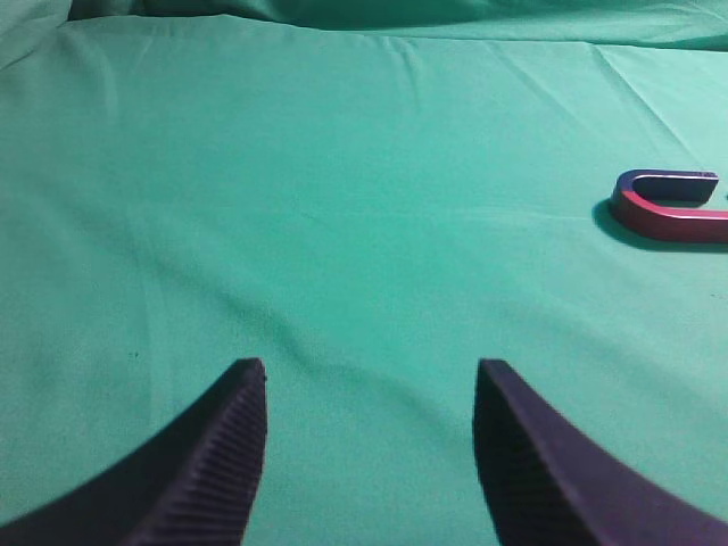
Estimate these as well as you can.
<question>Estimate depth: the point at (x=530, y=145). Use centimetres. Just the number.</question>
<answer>41.9</answer>
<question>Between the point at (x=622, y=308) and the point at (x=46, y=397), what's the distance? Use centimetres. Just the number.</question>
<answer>27.0</answer>
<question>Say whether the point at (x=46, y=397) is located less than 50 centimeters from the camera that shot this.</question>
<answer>yes</answer>
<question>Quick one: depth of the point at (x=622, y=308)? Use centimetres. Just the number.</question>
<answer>28.9</answer>
